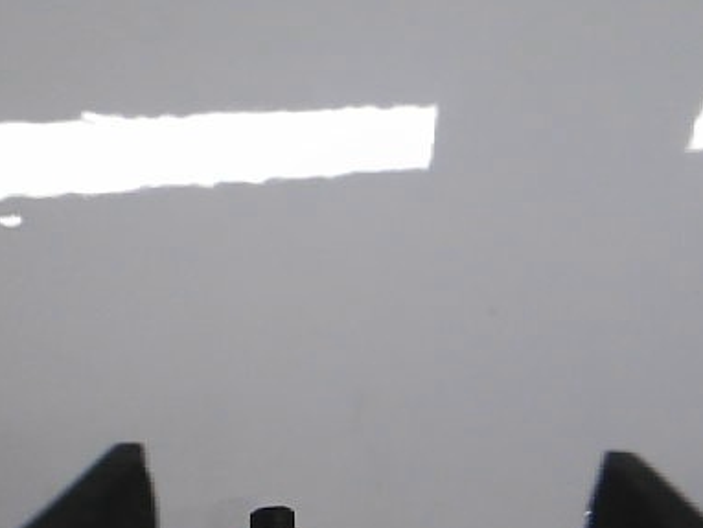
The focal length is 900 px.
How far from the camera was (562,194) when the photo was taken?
14.03 inches

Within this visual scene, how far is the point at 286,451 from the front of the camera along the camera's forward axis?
288mm

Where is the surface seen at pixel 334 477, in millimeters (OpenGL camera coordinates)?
(-6, -68, -292)

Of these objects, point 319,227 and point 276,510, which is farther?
point 319,227

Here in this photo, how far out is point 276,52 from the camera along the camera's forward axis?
0.322 meters

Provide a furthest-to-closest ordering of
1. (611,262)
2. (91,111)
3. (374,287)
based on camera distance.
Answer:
(611,262), (374,287), (91,111)

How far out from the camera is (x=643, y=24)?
0.397 m

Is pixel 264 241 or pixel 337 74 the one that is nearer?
pixel 264 241

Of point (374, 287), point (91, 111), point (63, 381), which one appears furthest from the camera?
point (374, 287)

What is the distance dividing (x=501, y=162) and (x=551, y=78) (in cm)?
4.8

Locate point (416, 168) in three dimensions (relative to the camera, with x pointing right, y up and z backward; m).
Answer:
(0.024, 0.035, -0.333)

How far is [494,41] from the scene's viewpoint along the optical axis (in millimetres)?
362

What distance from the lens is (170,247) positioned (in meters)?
0.290

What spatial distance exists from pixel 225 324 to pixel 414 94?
116 millimetres

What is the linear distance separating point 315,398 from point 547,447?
0.293 feet

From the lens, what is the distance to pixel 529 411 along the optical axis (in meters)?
0.325

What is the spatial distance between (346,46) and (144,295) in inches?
4.73

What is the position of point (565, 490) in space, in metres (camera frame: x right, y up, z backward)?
(0.076, -0.081, -0.323)

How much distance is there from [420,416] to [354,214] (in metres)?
0.074

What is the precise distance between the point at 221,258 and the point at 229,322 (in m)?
0.021

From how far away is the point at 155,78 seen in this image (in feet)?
0.990

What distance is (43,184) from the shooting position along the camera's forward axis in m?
0.280

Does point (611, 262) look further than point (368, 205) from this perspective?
Yes
